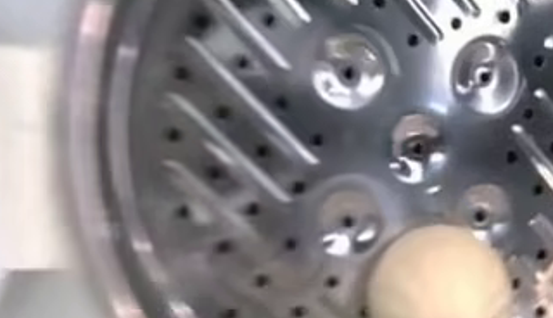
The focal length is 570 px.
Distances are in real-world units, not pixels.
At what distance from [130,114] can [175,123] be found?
3.0 cm

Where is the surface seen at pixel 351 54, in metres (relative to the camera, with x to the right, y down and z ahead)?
(0.037, -0.050, 0.280)

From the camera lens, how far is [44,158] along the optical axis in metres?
0.225

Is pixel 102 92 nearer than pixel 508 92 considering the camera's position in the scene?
Yes

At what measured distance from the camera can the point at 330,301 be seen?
28.8 centimetres

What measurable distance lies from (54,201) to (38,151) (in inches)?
0.73

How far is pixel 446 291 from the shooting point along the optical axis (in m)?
0.255

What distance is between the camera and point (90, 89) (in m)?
0.211

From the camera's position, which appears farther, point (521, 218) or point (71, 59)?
point (521, 218)

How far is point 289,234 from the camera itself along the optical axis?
0.284 metres

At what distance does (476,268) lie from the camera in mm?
258

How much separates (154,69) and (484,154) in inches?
6.58

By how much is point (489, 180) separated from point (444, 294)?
7.5cm

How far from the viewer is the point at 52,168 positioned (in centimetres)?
21.2

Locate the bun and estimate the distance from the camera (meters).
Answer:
(439, 299), 0.255 meters

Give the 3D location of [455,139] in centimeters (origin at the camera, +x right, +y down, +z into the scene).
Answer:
(9.3, -1.1, 29.0)

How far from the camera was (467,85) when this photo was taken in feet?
0.944
